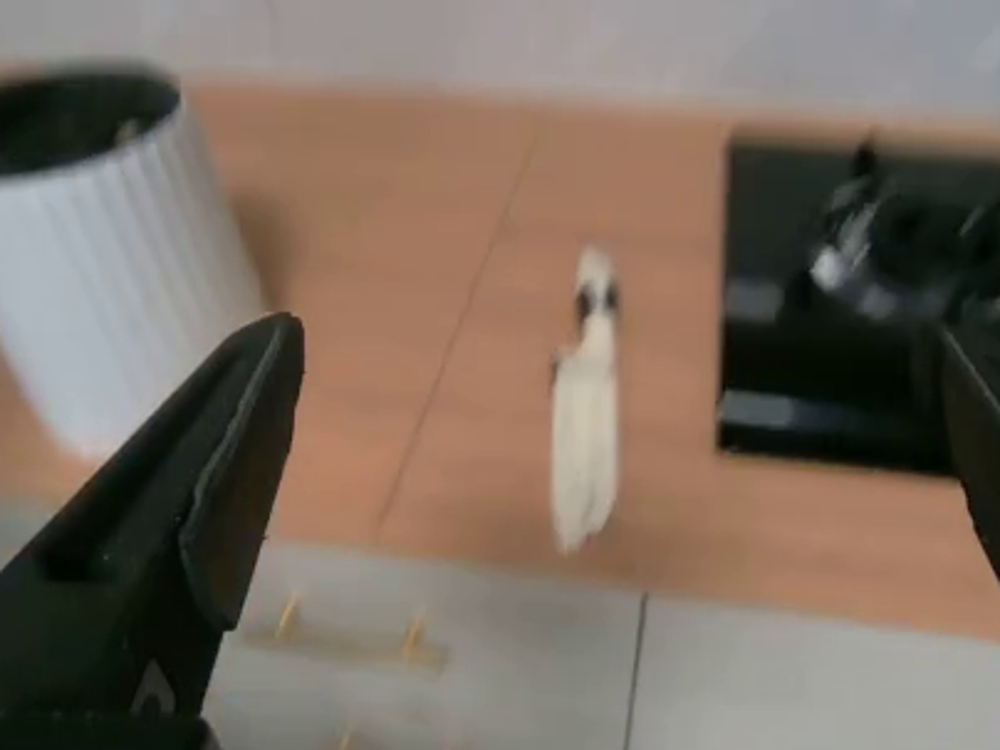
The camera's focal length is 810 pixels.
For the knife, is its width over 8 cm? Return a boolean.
false
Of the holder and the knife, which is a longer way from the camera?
the knife
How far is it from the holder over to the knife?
30.0 cm
